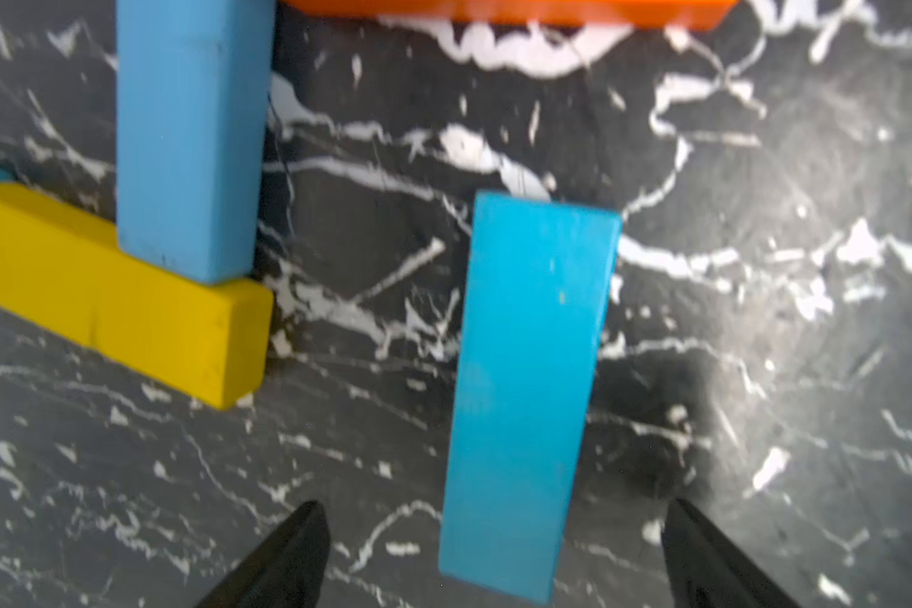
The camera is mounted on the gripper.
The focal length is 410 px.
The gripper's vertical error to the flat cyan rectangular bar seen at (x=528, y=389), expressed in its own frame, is 3 centimeters up.
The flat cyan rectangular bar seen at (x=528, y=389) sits 9 centimeters from the camera.
